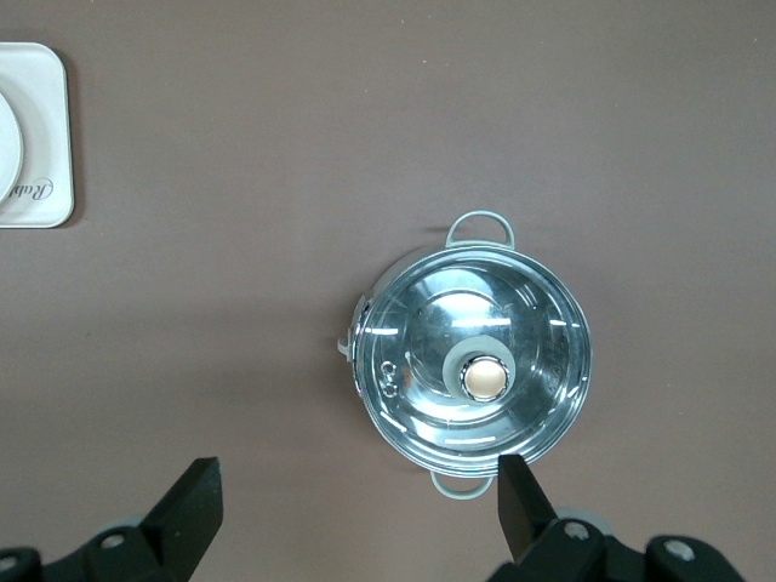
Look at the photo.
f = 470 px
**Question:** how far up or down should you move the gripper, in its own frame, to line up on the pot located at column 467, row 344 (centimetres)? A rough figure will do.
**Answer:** down 3 cm

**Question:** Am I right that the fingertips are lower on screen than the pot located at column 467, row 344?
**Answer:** yes

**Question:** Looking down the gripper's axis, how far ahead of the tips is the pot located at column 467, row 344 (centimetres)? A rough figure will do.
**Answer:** approximately 30 cm

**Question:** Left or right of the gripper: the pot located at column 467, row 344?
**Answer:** right

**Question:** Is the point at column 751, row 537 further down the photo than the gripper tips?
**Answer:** yes

